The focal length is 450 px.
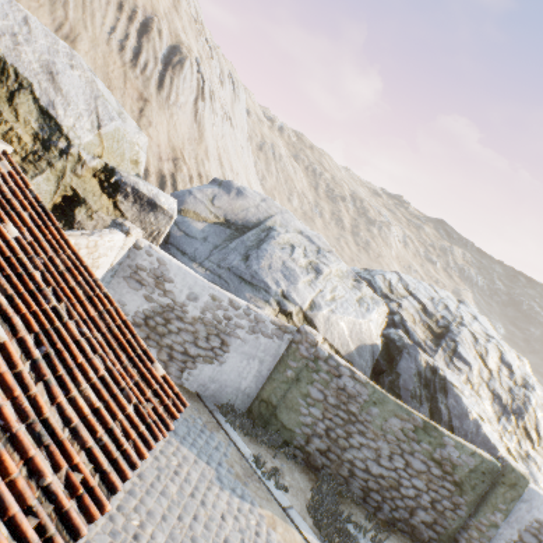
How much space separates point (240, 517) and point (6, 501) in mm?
7703

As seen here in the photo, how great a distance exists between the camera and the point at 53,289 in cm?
479

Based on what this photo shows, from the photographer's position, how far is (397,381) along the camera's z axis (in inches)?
624

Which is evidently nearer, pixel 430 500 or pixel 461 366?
pixel 430 500

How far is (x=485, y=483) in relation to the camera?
12.8m

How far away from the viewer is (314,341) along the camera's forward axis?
12925 millimetres

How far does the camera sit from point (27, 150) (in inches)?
434

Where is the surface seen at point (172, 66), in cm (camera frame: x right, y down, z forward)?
(-873, -1814, 3711)

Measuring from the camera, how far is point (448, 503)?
13.0 m

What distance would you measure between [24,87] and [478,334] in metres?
22.6

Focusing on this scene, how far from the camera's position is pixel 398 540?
41.8 feet

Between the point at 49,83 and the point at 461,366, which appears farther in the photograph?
the point at 461,366

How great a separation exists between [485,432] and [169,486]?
1045cm

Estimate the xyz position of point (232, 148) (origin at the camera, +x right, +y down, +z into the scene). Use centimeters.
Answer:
(-445, -1403, 4899)

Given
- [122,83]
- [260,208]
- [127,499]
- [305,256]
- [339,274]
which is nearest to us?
[127,499]

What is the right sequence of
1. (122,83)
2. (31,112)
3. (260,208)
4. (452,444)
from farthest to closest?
(122,83) > (260,208) > (452,444) > (31,112)

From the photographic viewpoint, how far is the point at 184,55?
38.5 metres

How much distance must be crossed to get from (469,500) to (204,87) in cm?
3844

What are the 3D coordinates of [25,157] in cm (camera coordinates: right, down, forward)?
(-639, -300, 1103)

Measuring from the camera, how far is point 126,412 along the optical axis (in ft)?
15.1

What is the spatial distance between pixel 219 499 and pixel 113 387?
6.29 meters

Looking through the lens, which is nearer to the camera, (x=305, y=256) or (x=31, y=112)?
(x=31, y=112)

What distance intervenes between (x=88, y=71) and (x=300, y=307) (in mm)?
10275
